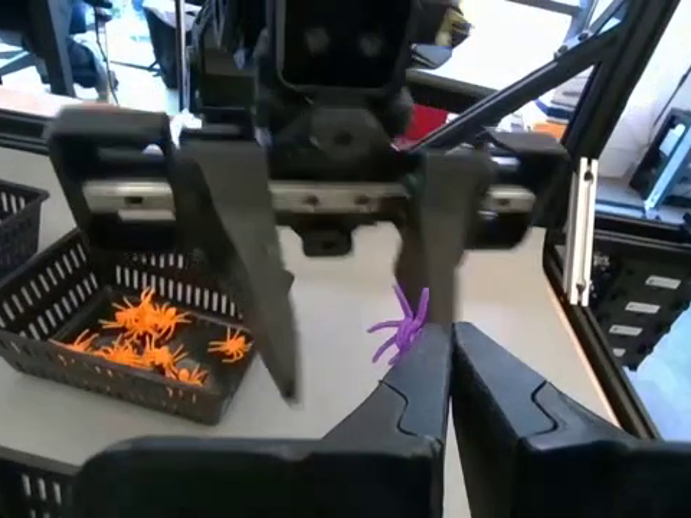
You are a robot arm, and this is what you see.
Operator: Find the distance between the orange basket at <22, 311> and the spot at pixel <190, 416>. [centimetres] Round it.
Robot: ~12 cm
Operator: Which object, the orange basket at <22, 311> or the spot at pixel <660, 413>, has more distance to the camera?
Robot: the spot at pixel <660, 413>
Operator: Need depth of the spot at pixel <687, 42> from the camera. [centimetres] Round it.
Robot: ~250 cm
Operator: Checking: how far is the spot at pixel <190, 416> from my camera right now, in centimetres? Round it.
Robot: ~28 cm
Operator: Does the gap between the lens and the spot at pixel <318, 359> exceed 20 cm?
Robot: yes
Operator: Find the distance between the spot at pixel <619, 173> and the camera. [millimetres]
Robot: ~2843 mm
